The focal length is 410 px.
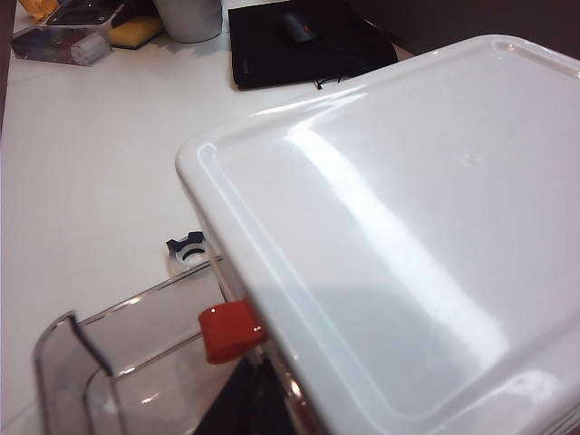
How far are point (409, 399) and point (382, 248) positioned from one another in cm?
4.0

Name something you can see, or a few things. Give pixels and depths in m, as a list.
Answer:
- pulled-out drawer (119, 363): 0.347 m

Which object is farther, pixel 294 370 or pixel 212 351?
pixel 212 351

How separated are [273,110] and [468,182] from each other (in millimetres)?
76

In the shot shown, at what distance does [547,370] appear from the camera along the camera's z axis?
88 mm

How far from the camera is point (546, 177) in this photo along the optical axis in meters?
0.128

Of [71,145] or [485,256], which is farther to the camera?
[71,145]

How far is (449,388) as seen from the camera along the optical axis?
0.285 feet

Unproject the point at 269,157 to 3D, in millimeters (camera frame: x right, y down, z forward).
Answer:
(-9, -20, 142)

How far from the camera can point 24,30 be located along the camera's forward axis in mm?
879

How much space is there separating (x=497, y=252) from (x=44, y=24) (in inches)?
41.67

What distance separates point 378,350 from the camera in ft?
0.306

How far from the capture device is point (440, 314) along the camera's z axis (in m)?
0.099

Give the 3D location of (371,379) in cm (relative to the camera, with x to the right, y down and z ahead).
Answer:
(1.6, 3.5, 8.9)

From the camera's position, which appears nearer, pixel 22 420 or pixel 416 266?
pixel 416 266

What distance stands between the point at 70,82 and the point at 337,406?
0.851 m

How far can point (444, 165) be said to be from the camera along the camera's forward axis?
0.443ft

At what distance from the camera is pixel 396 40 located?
0.739m
